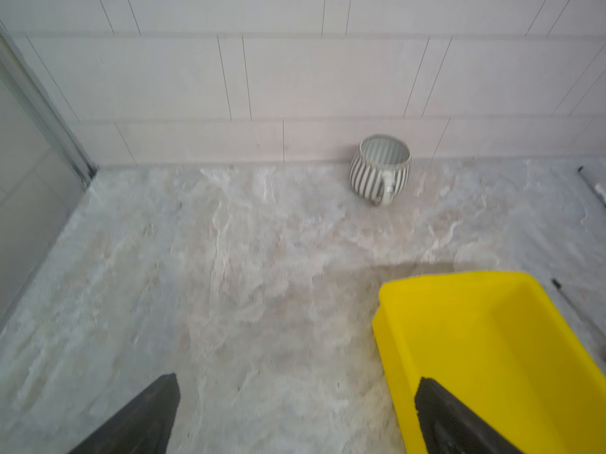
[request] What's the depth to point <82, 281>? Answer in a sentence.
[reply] Point <82, 281> sits 33.2 cm from the camera.
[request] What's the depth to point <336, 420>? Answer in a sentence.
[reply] Point <336, 420> sits 24.9 cm from the camera.
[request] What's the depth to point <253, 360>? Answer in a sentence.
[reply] Point <253, 360> sits 28.0 cm from the camera.
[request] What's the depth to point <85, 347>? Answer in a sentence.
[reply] Point <85, 347> sits 28.3 cm from the camera.
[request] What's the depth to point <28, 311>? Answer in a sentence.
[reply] Point <28, 311> sits 30.6 cm from the camera.
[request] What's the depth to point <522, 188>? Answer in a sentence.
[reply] Point <522, 188> sits 47.6 cm from the camera.
